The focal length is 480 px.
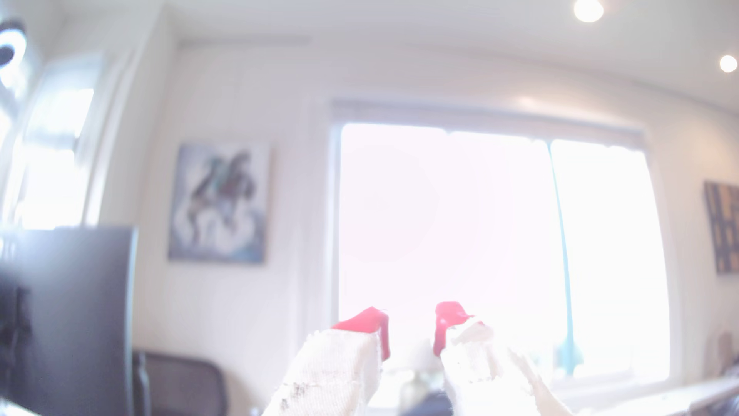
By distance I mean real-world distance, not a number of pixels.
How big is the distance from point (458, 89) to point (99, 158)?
117.3 centimetres

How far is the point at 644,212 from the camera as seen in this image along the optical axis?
150.6 cm

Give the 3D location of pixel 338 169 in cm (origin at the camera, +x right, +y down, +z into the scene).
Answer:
(-14.9, -14.5, 142.2)

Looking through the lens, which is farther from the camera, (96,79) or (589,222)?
(589,222)

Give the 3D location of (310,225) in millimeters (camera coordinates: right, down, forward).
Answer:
(-216, 21, 1321)

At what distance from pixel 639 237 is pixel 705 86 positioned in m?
0.856

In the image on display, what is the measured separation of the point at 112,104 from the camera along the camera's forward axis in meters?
1.138

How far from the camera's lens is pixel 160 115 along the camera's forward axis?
1.383 meters

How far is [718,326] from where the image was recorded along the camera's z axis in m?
1.356

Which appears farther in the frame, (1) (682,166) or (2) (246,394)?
(1) (682,166)

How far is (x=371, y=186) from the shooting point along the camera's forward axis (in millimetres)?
1421

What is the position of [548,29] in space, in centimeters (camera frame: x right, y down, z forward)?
(55.7, -65.7, 145.3)

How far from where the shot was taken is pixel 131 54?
121.3 cm

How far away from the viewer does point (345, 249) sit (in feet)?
4.428

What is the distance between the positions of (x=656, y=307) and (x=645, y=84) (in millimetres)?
927

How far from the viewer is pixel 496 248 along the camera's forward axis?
4.633ft

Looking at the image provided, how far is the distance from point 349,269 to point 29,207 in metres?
1.056

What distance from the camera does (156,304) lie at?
1.187m

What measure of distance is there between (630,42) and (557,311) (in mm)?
1027

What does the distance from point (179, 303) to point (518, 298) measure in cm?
99.0

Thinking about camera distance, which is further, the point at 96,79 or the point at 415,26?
the point at 415,26
